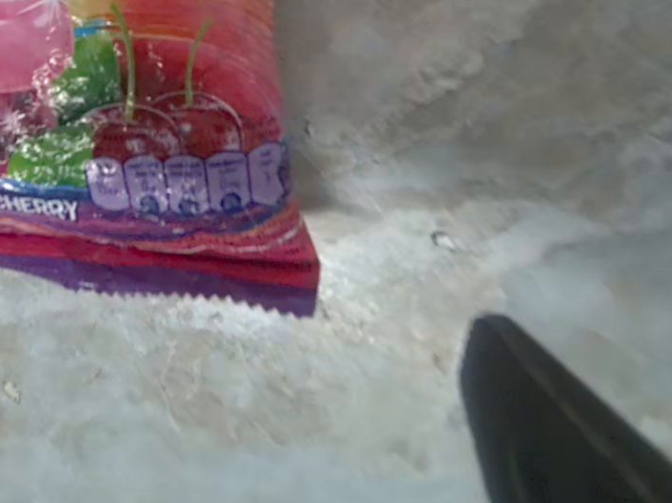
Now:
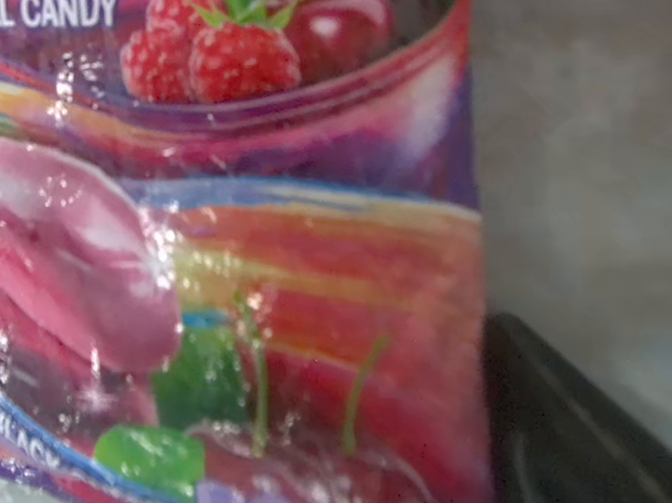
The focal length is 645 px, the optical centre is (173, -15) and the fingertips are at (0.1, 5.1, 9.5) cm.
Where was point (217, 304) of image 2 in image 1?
[99, 15]
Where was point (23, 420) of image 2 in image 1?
out of view
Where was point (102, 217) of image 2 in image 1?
out of view
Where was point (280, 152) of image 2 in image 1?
out of view
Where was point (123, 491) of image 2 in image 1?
[31, 198]
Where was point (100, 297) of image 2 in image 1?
[11, 40]
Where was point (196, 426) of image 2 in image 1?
[85, 116]
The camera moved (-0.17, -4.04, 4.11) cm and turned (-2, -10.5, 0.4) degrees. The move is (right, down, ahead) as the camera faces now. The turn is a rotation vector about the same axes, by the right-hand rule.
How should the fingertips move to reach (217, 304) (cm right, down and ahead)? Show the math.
Match in image 1: (99, 15)
Lens distortion: small
Corrected for the turn = (99, 15) rotated by (2, 10.5, -0.4) degrees = (218, -8)
Disparity in y = -8 - 304 = -312 px
Pixels from centre = -8 - (-15) = 7 px
Depth = (focal length · move down - pixels from centre · move ahead) / disparity = (645 · (-4.04) - 7 · 4.11) / (-312) = (-2605.8 - 28.77) / (-312) = -2634.57 / (-312) = 8.4 cm
Right of the camera ≈ 0.6 cm
Down from the camera ≈ 3.9 cm
From the fingertips = (right, down, depth) - fingertips = (0.6, 3.9, 8.4) - (0.1, 5.1, 9.5) = (0.5, -1.2, -1.1) cm
If I closed now, would that point be between the fingertips? maybe
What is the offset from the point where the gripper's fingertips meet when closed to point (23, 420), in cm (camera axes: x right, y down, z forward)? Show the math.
Match in image 1: out of view, so can't triangulate
Estimated depth ≈ 11.3 cm
Right of the camera ≈ -2.6 cm
Down from the camera ≈ 7.1 cm
From the fingertips = (right, down, depth) - fingertips = (-2.6, 7.1, 11.3) - (0.1, 5.1, 9.5) = (-2.7, 2.0, 1.8) cm
If I closed now, would that point be between the fingertips? no
